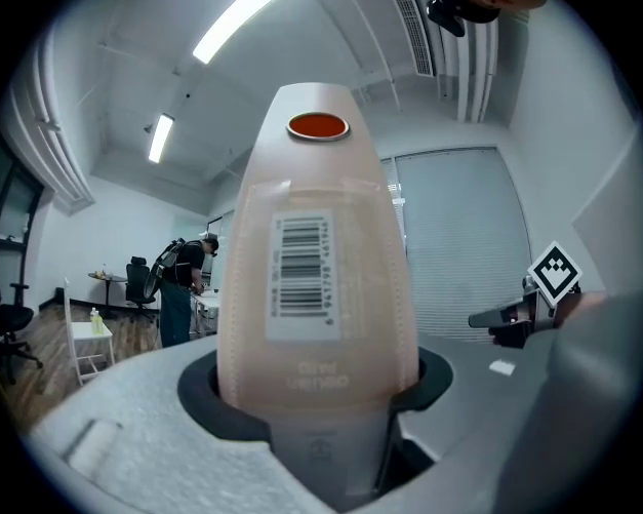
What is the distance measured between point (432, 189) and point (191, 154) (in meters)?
4.330

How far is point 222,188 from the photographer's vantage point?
3458 mm

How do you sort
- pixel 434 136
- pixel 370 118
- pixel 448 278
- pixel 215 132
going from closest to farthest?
pixel 448 278 < pixel 434 136 < pixel 370 118 < pixel 215 132

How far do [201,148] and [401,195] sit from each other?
3716mm

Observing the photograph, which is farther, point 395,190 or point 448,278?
point 395,190

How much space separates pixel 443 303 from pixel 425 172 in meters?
1.156

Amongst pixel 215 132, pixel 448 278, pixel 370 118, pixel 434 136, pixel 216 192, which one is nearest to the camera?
pixel 448 278

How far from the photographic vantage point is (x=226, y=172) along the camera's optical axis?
10.355ft

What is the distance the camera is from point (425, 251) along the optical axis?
110.5cm

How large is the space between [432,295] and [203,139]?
411.0 centimetres

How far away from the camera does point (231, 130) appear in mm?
1987

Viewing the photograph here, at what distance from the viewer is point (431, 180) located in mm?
1143

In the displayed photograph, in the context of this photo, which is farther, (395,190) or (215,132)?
(215,132)

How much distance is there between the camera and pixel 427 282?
1.060 m

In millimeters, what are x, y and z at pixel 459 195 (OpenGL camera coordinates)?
(1173, 514, -996)

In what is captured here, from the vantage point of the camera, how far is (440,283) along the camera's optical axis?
1.007 metres

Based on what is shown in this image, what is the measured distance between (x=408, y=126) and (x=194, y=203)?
477.4 centimetres

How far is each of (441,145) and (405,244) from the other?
112.4cm

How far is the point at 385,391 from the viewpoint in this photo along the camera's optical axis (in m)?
0.070

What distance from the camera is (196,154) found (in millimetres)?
2401

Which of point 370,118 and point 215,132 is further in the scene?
point 215,132

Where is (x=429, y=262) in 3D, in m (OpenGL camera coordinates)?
(0.847, -0.044, -1.077)

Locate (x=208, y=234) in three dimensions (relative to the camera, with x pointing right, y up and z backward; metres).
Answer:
(-3.015, 0.591, -3.573)
